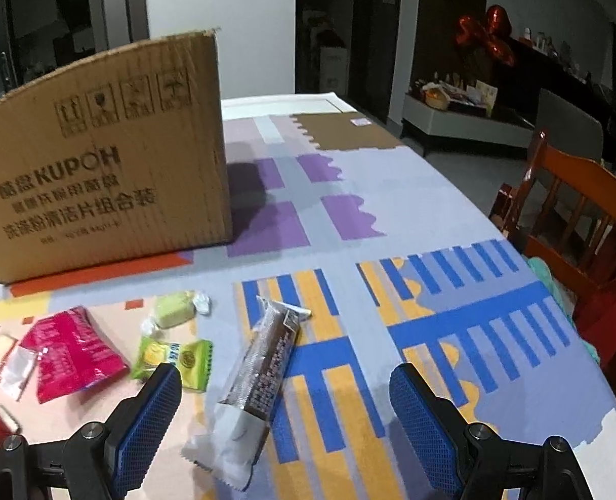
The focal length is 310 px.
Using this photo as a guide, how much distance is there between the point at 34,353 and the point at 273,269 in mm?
179

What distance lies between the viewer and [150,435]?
0.072 metres

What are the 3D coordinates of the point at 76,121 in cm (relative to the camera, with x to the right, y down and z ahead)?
(-12.6, -7.6, 12.8)

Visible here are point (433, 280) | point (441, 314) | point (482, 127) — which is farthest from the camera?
point (482, 127)

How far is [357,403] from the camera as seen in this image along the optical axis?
0.142 metres

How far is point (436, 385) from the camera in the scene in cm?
15.0

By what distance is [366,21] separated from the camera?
2.428 metres

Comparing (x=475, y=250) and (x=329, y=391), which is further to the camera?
(x=475, y=250)

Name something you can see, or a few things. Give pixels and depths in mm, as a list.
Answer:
- long foil bar (254, 380): 134 mm

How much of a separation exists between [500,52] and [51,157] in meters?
2.554

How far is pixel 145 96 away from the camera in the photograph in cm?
13.6

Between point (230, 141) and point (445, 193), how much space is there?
10.30 inches

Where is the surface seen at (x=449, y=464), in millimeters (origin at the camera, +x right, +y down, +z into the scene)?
(39, 55, 61)

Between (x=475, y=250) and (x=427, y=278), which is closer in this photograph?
(x=427, y=278)

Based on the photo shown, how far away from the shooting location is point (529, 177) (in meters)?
0.396

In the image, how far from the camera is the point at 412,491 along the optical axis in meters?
0.107

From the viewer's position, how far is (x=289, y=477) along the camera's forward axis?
0.113 metres

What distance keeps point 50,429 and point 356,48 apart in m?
3.471
